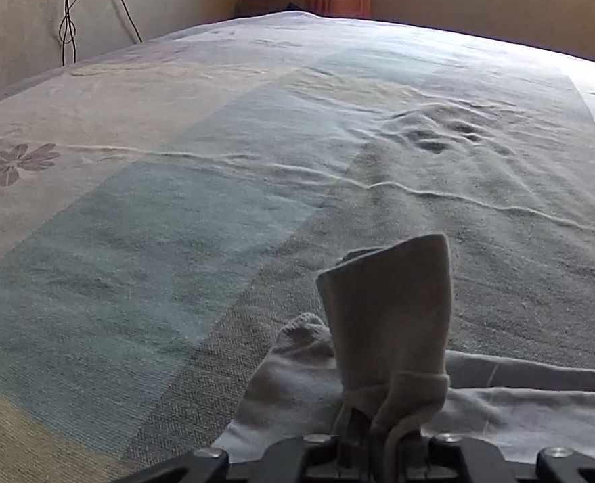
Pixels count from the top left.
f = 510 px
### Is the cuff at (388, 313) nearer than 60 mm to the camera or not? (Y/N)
N

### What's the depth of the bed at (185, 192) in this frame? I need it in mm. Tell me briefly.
365 mm or so.

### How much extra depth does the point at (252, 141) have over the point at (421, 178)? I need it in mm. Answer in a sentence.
It's 68 mm deeper.

